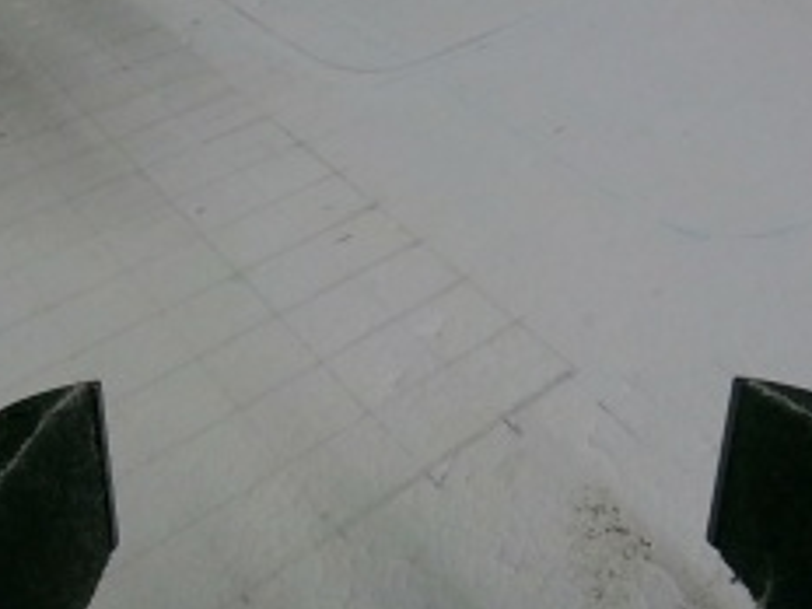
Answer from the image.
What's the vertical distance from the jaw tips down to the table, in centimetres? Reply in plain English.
The tips are 5.1 centimetres up.

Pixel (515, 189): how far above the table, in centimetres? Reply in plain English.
Its height is 0.0 centimetres.

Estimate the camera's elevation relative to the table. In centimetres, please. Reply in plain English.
The camera is at 14.4 centimetres.

